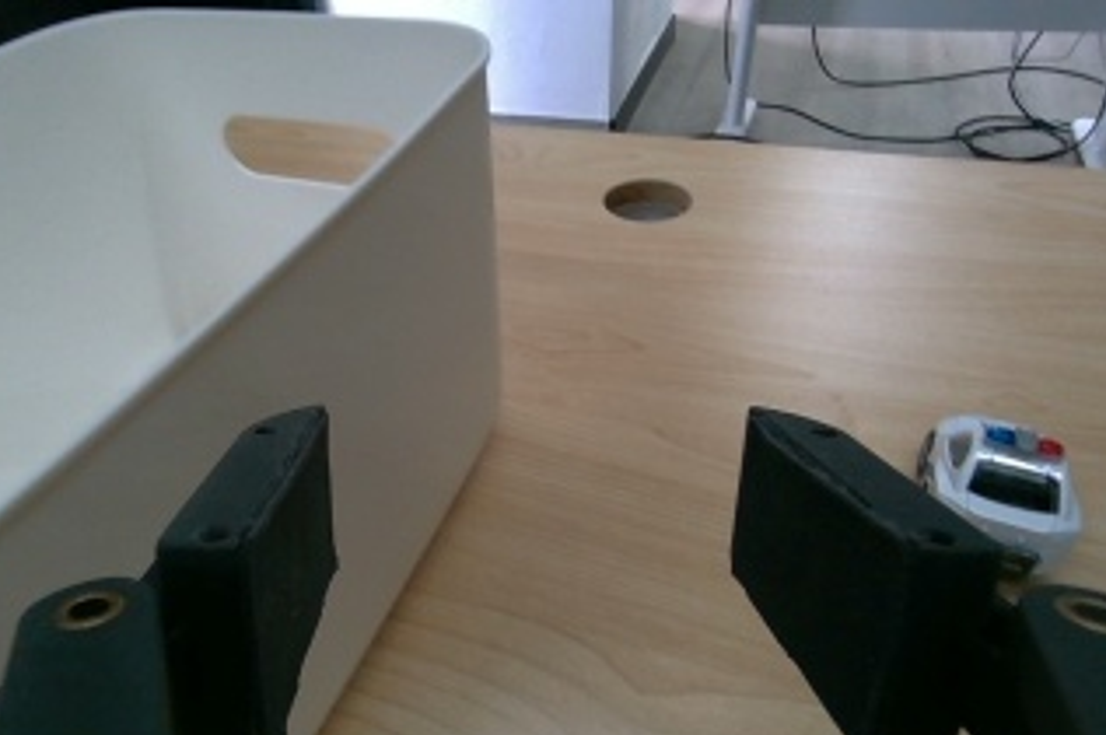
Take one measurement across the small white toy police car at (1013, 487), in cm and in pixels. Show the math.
Actual size ~ 5.4 cm
Endpoints: (949, 420), (1070, 547)
Size in pixels = sqrt((1070 - 949)**2 + (547 - 420)**2) = 175 px
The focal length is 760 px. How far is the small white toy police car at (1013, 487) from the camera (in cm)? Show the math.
Depth = focal length * actual size / size in pixels = 760 * 5.4 / 175 = 23.5 cm
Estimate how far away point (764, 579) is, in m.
0.094
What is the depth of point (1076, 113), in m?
1.737
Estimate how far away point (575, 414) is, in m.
0.316
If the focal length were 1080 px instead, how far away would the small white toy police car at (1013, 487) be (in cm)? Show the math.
Depth = focal length * actual size / size in pixels = 1080 * 5.4 / 175 = 33.3 cm
